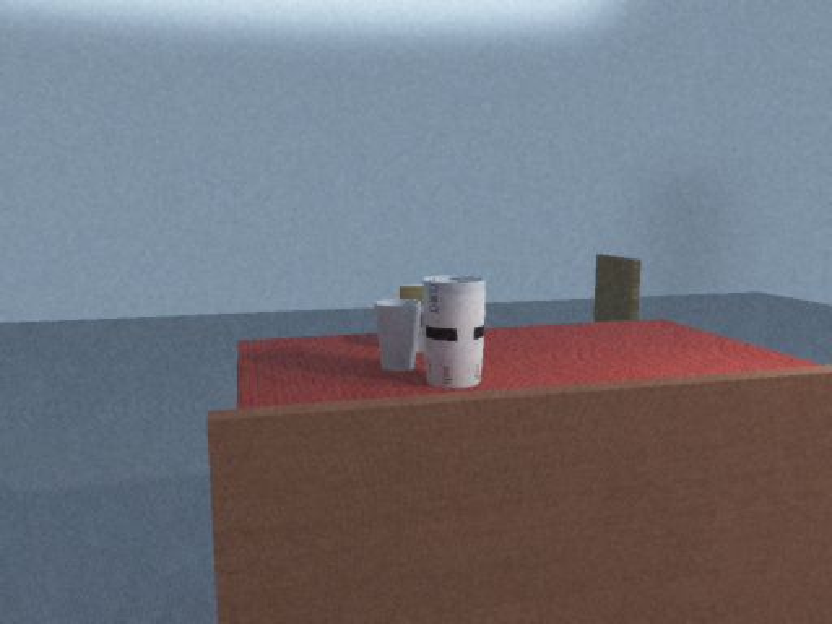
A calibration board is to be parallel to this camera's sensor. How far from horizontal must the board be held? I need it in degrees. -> 80°
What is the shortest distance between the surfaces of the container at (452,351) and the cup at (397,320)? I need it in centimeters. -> 3.3 centimetres
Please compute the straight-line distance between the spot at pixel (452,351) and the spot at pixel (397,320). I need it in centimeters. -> 11.3 centimetres
